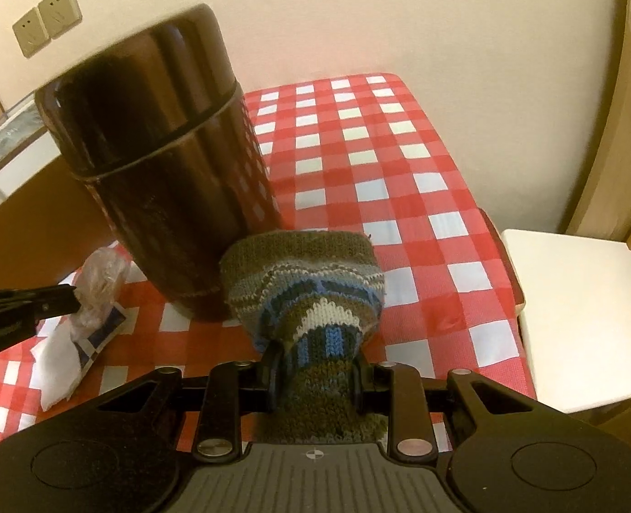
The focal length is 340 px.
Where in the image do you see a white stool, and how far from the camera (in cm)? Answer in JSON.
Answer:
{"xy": [584, 317], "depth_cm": 49.6}

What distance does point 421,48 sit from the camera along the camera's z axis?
466 mm

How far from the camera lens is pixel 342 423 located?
97 millimetres

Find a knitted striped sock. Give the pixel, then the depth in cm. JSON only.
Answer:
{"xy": [310, 289], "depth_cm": 13.5}

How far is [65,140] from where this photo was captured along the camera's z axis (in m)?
0.127

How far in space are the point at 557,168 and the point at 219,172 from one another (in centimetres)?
77.5

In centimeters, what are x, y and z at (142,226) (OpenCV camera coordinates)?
(-9.4, -1.7, 16.8)

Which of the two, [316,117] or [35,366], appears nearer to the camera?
[35,366]

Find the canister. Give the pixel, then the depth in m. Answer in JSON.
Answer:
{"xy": [155, 152], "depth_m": 0.141}

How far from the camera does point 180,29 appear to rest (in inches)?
4.64

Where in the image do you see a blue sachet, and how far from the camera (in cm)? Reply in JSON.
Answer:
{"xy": [83, 354], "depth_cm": 22.7}

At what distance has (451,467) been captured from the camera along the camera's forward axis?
49 mm

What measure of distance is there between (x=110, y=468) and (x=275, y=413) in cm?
6.4

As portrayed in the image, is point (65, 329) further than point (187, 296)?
Yes

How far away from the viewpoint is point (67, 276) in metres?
0.305

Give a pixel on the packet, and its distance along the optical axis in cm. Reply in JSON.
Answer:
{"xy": [99, 284], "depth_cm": 22.8}

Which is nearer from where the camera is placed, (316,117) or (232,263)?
(232,263)

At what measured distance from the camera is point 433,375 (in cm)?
18.9

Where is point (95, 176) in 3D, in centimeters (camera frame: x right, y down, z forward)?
(-11.0, -4.1, 14.2)

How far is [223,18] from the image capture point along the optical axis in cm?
42.8

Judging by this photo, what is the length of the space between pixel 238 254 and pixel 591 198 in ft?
2.523

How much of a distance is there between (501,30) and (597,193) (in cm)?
40.6
